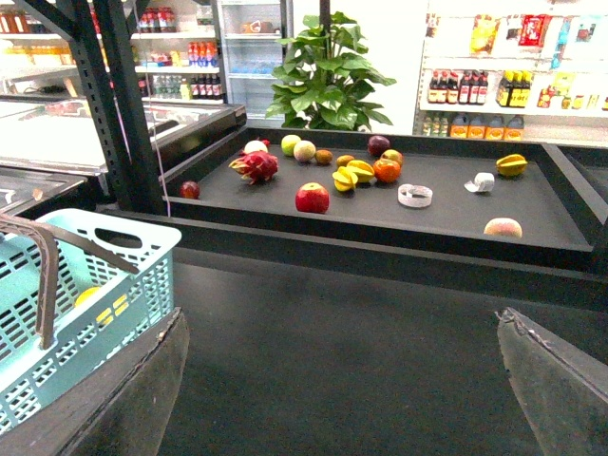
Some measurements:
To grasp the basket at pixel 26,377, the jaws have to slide left.
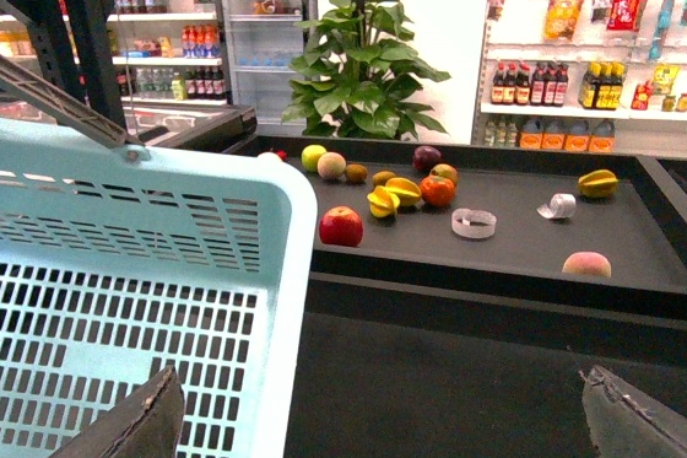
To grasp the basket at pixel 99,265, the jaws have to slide left.
